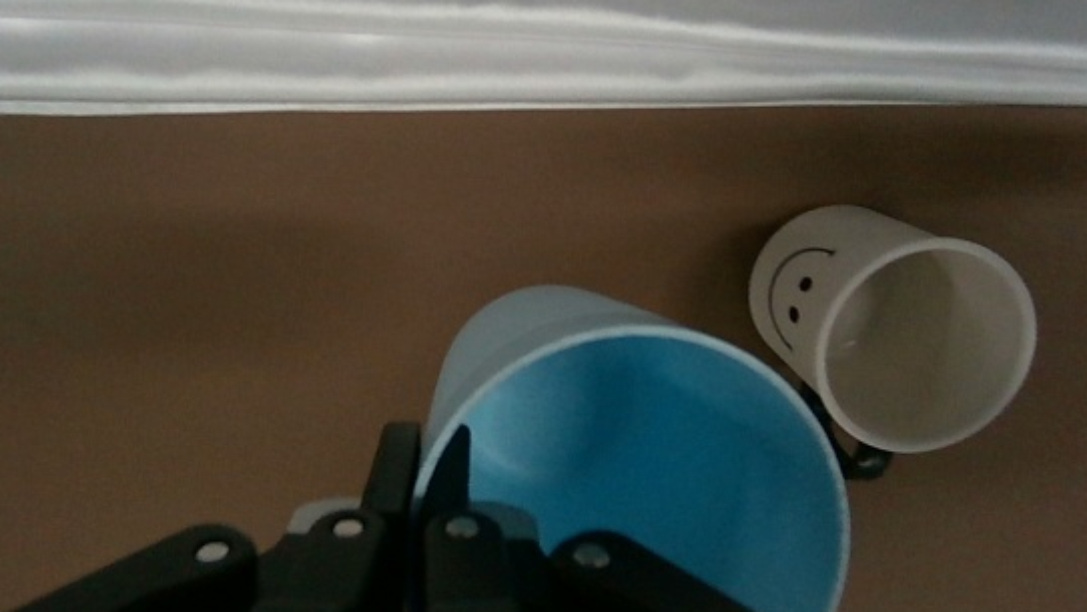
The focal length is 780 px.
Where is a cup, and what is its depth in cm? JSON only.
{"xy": [905, 324], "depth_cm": 37.5}
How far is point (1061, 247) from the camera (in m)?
0.40
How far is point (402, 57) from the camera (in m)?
0.36
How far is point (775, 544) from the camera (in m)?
0.15
